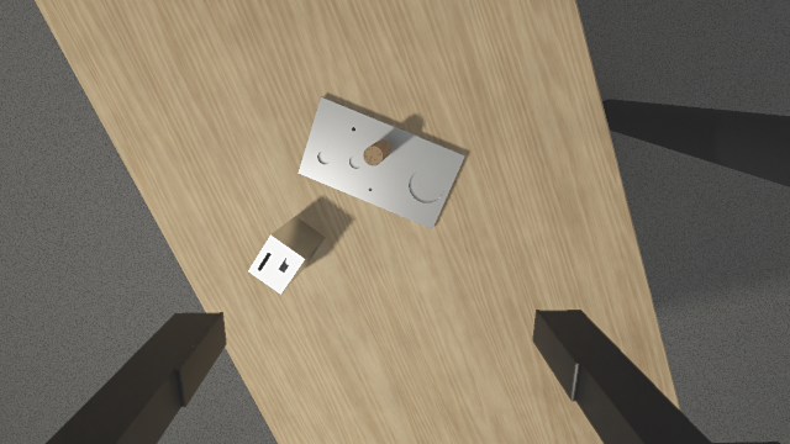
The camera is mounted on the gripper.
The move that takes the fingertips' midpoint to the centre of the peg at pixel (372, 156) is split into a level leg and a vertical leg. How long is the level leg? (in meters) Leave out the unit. 0.078
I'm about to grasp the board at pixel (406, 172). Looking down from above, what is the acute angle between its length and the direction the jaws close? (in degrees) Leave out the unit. 20
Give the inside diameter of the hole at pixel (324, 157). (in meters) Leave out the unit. 0.017
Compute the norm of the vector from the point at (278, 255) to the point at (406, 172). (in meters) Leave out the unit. 0.185
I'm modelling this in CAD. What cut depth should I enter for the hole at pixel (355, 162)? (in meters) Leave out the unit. 0.003
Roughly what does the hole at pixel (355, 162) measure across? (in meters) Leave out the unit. 0.017
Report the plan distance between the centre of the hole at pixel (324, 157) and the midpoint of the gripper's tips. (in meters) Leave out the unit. 0.153
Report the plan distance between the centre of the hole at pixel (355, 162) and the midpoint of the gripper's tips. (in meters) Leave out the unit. 0.114
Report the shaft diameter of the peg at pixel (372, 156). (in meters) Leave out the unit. 0.022
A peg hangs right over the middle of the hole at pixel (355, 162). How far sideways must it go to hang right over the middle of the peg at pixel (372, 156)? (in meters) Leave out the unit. 0.038
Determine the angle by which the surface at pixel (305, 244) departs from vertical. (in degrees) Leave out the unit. 0
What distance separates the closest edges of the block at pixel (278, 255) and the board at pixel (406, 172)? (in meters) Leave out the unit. 0.061
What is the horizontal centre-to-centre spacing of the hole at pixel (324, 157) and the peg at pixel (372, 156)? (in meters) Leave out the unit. 0.076
